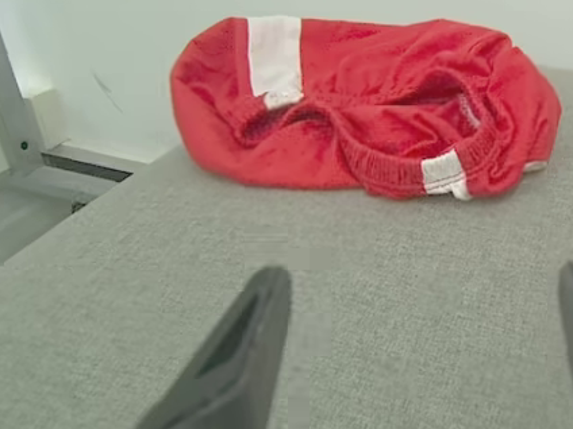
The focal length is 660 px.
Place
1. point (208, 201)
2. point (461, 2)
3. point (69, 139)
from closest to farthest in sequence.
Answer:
point (208, 201) < point (461, 2) < point (69, 139)

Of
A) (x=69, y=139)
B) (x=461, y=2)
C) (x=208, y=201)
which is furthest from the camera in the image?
(x=69, y=139)

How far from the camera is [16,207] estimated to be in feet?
3.356

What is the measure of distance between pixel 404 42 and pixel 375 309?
225 millimetres

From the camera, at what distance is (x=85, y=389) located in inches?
10.71

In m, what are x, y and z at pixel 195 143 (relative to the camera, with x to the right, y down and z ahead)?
(-0.051, -0.041, 0.402)

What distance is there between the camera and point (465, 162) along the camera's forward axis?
31.1 cm

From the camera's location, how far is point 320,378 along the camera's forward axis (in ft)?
0.824

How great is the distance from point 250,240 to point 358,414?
4.72 inches

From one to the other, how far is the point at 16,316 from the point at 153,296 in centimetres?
6.2

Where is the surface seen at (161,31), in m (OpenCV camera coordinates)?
(-0.154, -0.233, 0.899)

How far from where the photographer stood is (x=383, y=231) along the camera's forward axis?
1.038 ft

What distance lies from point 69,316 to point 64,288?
0.022 m

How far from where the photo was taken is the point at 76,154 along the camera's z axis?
3.324ft

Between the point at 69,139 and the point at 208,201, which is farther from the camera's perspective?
the point at 69,139

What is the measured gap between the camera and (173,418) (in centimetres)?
7.9

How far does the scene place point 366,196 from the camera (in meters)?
0.344

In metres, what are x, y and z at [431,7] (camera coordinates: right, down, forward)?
(0.157, -0.225, 0.705)

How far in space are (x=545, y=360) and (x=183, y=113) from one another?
270 millimetres

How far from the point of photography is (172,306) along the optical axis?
0.984 ft

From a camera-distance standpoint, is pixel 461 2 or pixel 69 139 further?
pixel 69 139

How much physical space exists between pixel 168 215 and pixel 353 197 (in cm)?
9.9
